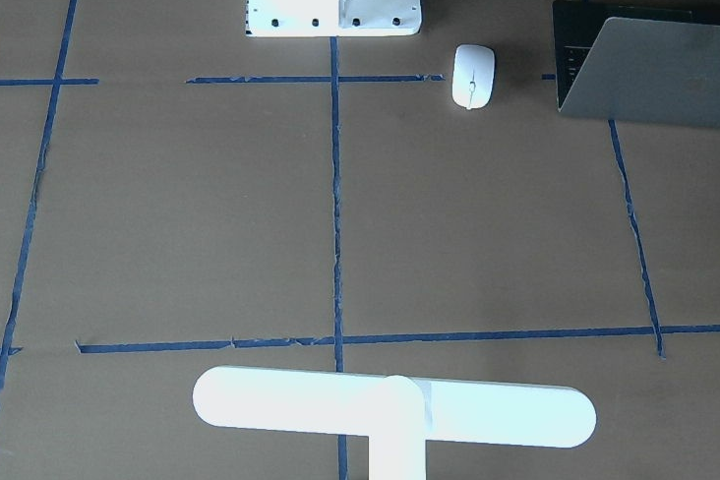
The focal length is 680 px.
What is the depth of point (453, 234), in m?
0.903
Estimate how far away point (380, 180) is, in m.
0.928
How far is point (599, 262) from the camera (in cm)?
88.9
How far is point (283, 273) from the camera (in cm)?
87.1
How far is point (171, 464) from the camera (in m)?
0.770
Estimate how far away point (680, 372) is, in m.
0.839
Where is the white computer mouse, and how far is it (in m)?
(472, 87), 0.972 m
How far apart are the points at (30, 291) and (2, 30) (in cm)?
43.3
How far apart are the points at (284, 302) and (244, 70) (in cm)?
37.7
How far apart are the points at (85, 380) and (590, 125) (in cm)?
75.5
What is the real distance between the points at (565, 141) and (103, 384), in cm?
69.0
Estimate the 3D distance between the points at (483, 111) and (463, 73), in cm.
6.2
